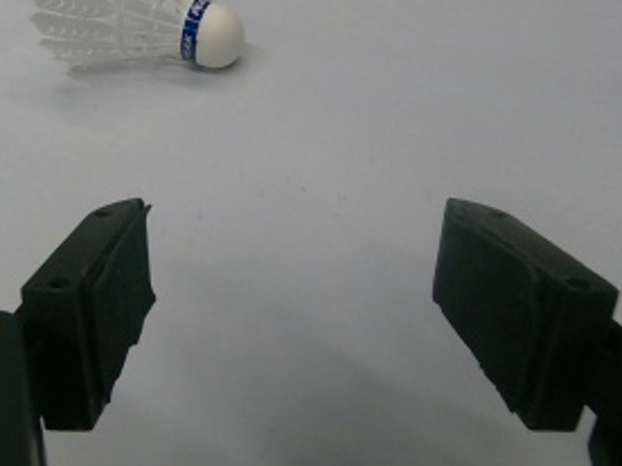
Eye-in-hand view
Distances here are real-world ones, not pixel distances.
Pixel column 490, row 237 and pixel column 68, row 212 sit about 5.3 in from each other.
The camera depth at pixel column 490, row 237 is 3.4 in.
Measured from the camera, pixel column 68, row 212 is 6.3 in away.
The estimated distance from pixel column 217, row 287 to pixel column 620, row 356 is 3.9 in.
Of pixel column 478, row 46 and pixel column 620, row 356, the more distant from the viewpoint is pixel column 478, row 46.
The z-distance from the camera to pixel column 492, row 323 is 3.4 in.
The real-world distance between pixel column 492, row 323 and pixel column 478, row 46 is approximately 6.4 in.
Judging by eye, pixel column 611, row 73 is 7.8 in from the camera.
